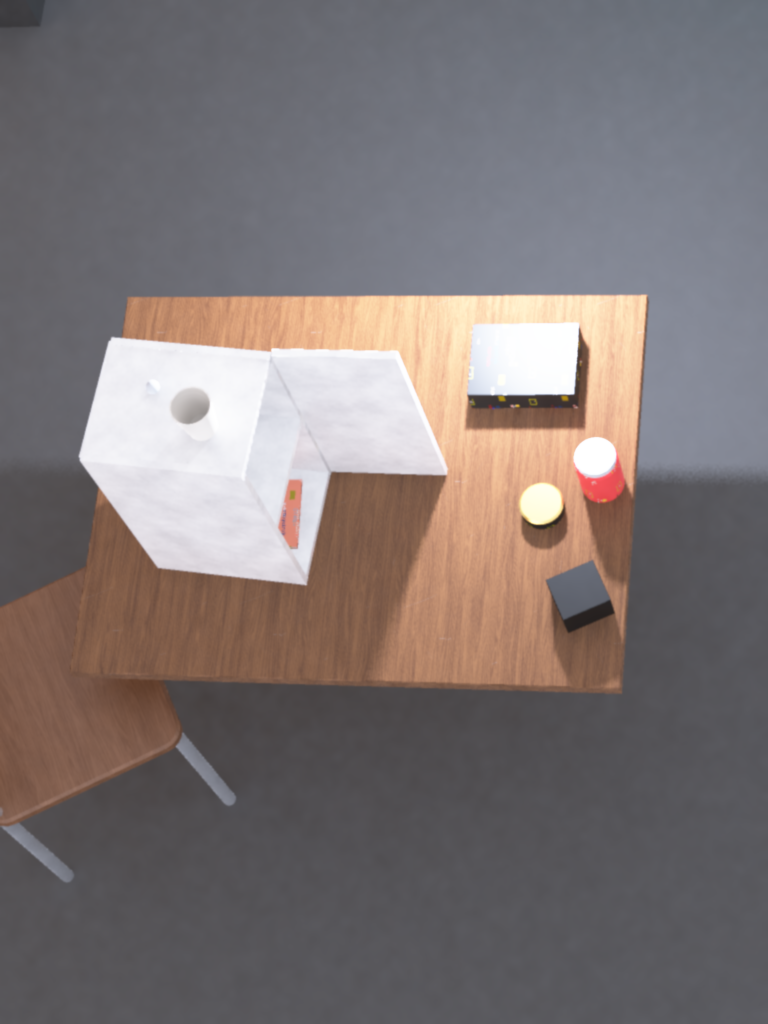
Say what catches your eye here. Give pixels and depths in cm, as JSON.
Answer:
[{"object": "cup", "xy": [194, 412], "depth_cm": 462.9}, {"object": "box", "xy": [580, 596], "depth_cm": 483.3}]

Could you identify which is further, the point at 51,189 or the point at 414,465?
the point at 51,189

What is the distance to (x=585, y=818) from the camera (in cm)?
536.9

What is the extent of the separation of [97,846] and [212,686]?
0.420 metres

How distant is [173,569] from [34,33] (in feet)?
6.287

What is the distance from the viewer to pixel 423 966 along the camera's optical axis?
5.312m

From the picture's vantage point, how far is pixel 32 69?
6.401m

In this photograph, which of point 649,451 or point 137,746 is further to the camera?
point 649,451

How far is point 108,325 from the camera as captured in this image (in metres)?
6.066

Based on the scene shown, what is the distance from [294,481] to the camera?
509.7cm

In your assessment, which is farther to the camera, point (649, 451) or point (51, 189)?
point (51, 189)

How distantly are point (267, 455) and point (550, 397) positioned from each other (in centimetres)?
57.5

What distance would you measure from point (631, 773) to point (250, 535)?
3.471 feet

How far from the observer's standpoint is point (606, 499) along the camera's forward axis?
4.959 m

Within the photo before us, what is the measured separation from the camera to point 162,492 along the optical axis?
472.0cm

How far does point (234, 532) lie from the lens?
4840 millimetres

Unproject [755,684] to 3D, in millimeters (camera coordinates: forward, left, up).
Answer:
(5411, -768, -357)

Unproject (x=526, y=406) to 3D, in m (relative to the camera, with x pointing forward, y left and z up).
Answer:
(5.080, -0.277, 0.205)
